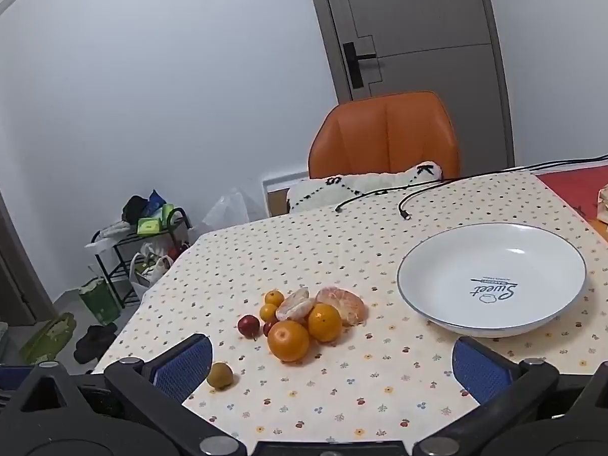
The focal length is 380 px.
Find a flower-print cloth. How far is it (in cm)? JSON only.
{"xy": [385, 382], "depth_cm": 32.2}
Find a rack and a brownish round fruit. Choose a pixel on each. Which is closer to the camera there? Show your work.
Rack: pixel (119, 273), depth ≈ 216.5 cm
Brownish round fruit: pixel (287, 338), depth ≈ 36.3 cm
Compare the depths: 36.3 < 216.5
Answer: brownish round fruit
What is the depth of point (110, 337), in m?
1.824
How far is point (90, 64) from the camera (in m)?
1.710
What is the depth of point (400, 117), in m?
1.083
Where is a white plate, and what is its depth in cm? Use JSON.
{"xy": [491, 280], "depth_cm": 40.6}
